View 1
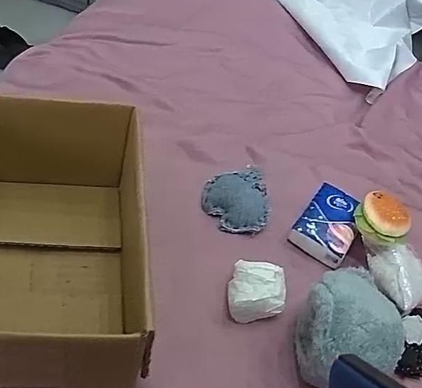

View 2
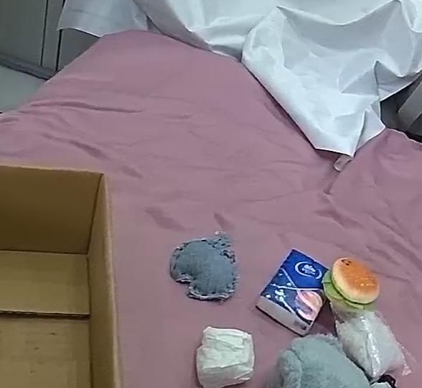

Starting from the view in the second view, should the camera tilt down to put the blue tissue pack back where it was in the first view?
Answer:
yes
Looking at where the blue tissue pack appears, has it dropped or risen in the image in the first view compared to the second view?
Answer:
risen
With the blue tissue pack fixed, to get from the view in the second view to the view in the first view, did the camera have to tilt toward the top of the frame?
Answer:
no
